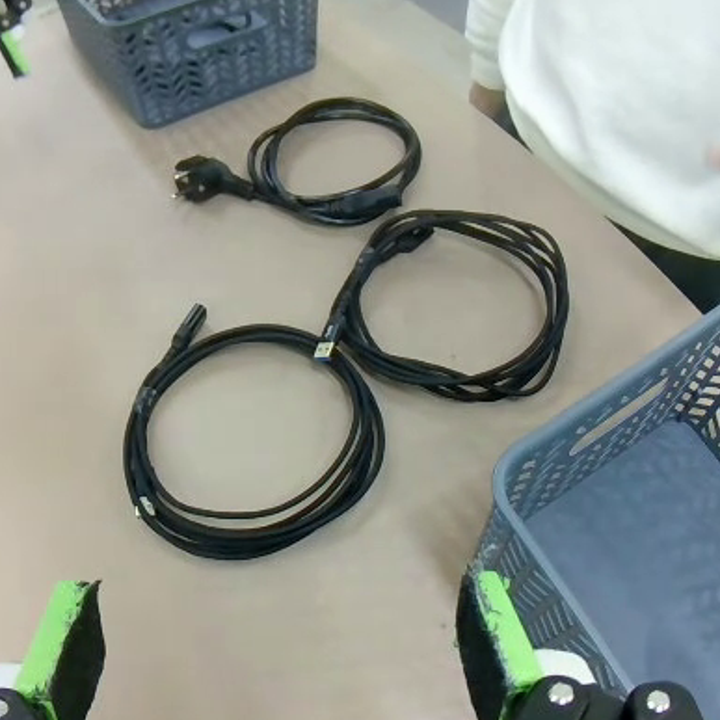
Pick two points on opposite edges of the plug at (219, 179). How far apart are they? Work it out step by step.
True size ≈ 5.8 cm
Edge pixels: (175, 179), (244, 179)
Apparent size = 244 - 175 = 69 px
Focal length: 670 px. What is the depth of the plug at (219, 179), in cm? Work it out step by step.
Distance from the camera = focal length * true size / apparent size = 670 * 5.8 / 69 = 56.3 cm
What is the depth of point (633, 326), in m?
0.463
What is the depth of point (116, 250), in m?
0.535
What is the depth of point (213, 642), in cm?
37.6
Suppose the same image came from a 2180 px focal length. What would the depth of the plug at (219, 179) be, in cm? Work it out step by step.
Distance from the camera = focal length * true size / apparent size = 2180 * 5.8 / 69 = 183.2 cm
